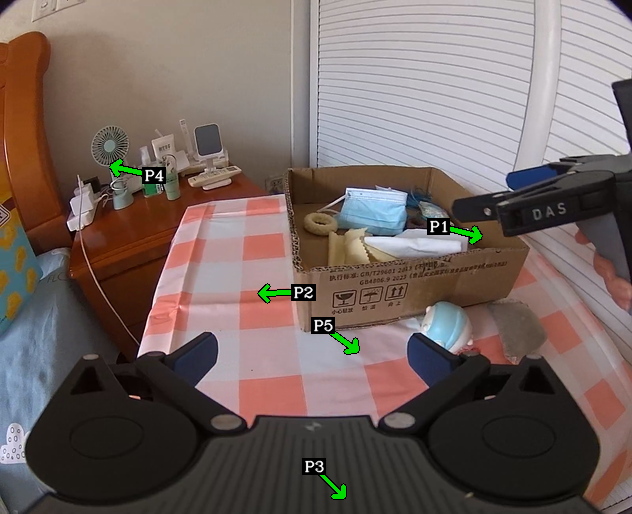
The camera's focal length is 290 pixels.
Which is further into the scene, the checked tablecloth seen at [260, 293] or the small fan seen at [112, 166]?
the small fan
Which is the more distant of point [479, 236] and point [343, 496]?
point [479, 236]
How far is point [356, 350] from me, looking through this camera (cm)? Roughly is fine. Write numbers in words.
twenty-six centimetres
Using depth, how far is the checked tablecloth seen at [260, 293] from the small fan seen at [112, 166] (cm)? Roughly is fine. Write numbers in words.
fifty-eight centimetres
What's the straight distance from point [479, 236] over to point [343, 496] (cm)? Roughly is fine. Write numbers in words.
thirty-nine centimetres
